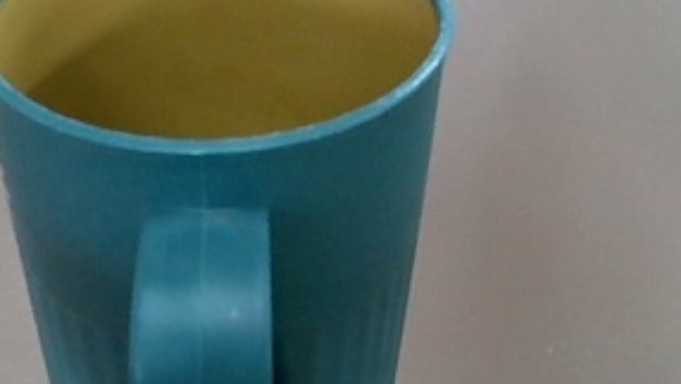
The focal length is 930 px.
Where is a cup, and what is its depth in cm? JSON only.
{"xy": [210, 87], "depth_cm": 19.2}
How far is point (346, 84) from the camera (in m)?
0.183
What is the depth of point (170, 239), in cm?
12.2
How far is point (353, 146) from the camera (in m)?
0.131
